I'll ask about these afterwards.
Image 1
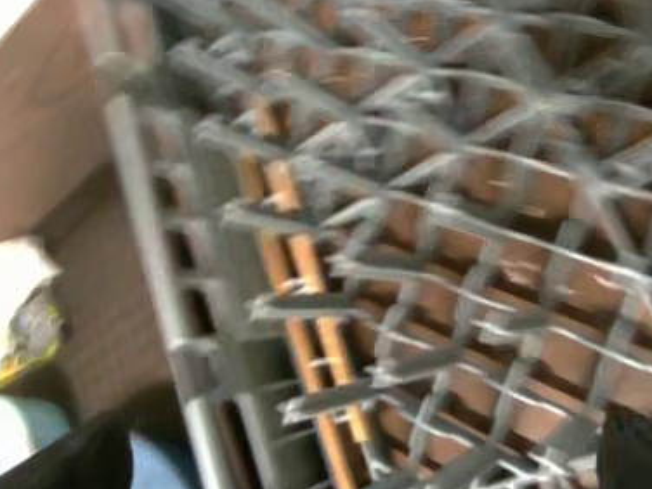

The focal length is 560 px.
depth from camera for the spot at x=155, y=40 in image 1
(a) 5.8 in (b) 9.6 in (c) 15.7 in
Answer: c
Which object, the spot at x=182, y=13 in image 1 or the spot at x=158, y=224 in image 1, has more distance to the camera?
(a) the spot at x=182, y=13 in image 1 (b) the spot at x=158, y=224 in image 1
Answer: a
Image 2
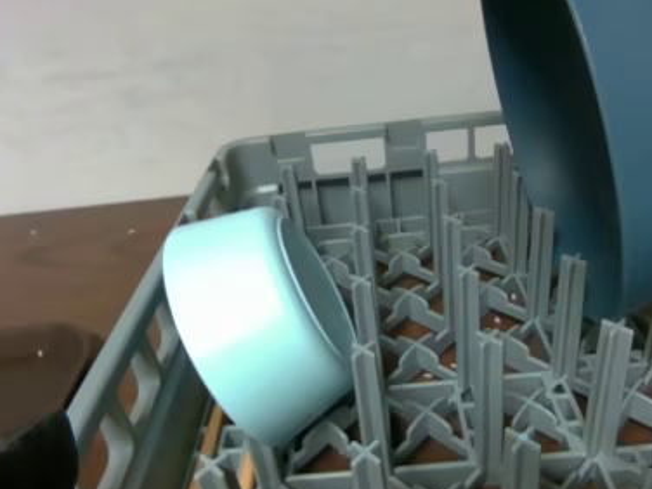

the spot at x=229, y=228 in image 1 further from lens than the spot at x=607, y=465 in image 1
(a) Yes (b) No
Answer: a
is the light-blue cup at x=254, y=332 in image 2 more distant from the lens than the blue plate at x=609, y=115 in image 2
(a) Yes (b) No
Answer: a
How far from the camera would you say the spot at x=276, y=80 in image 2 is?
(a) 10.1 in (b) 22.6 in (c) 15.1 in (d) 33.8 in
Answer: b
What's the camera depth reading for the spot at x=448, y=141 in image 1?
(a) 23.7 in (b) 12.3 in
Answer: b
